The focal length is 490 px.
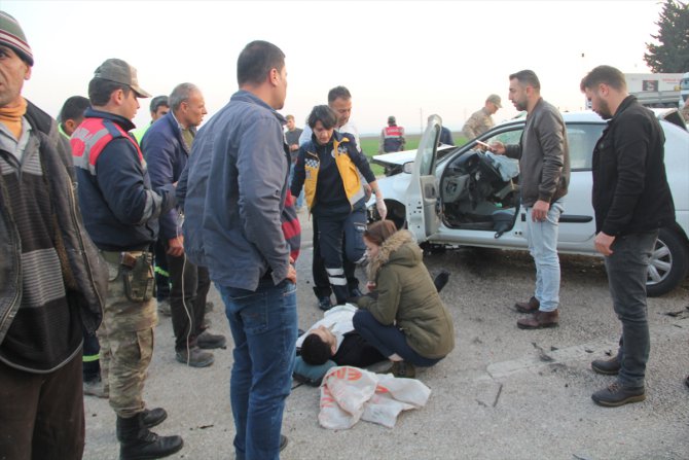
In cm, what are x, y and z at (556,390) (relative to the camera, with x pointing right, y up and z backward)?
(142, -108, -332)

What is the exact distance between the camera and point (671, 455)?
2.58 metres

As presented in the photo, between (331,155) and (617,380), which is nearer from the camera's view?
(617,380)

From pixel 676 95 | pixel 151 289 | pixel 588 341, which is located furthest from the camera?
pixel 676 95

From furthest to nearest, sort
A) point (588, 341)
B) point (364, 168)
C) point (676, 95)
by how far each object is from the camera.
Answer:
point (676, 95) → point (364, 168) → point (588, 341)

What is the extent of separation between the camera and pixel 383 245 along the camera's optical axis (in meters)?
3.54

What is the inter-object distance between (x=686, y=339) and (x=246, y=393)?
351cm

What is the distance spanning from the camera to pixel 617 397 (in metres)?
3.07

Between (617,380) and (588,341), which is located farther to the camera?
(588,341)

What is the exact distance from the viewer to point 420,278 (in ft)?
11.6

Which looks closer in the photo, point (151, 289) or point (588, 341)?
point (151, 289)

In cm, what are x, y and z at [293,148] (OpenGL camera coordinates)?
(-106, 169, -1031)

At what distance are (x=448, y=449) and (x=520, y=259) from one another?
4.19 metres

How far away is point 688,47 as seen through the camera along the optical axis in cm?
3453

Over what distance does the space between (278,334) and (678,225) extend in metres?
4.12

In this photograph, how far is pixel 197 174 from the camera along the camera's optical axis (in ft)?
7.37

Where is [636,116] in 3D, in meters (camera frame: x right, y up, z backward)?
(1.73, 0.67, -2.93)

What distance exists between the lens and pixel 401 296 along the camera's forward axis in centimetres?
348

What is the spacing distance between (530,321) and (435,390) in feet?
4.59

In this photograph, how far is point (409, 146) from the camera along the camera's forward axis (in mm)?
35906

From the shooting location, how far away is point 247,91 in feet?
7.50

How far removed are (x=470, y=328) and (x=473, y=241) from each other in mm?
1503

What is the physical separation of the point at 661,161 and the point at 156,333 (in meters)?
4.27
